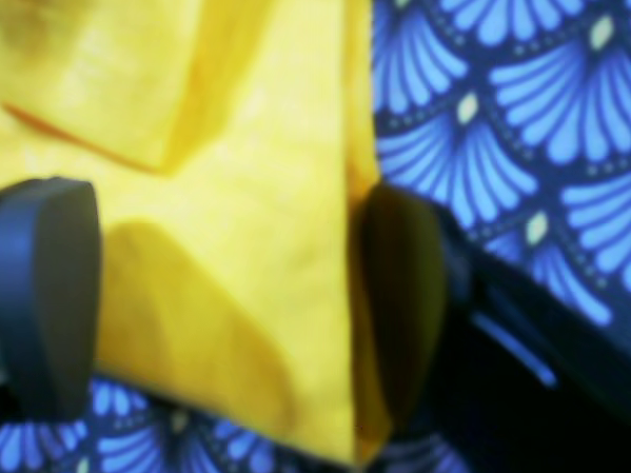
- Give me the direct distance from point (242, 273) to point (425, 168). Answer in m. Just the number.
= 0.043
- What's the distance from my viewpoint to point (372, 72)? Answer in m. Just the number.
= 0.128
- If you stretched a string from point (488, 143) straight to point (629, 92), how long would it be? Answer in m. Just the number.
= 0.027
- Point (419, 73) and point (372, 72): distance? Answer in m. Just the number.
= 0.010
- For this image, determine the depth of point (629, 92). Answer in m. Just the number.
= 0.123
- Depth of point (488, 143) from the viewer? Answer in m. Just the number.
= 0.125
